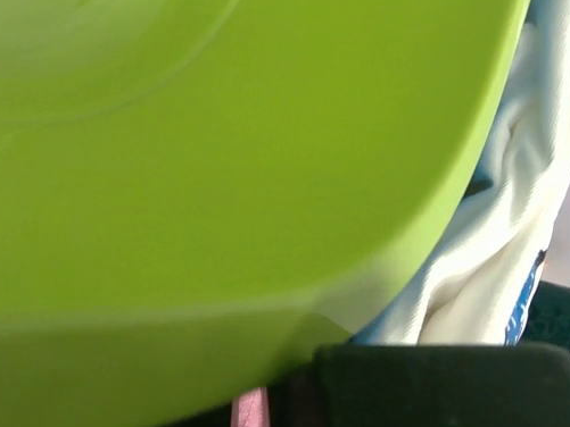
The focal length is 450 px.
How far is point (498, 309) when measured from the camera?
15.0 cm

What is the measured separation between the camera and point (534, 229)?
14.8 cm

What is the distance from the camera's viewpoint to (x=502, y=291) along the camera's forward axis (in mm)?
149

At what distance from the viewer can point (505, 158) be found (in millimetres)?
149

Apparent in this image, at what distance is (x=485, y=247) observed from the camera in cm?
14.7

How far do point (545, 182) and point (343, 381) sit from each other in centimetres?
13.7

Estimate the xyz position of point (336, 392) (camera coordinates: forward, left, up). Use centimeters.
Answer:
(3.2, -0.4, -1.3)

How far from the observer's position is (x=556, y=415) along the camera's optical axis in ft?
0.106

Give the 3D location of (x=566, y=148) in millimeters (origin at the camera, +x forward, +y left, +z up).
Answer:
(145, -88, 20)

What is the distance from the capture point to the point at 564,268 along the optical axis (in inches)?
23.99

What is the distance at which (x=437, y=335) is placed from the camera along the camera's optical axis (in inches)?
6.11

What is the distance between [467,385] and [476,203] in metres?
0.126

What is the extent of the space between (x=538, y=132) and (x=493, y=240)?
3.7 cm

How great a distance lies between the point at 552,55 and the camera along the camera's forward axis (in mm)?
146

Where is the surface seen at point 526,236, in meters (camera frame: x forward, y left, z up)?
(0.148, -0.078, -0.008)

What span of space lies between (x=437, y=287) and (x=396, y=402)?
12.8 cm
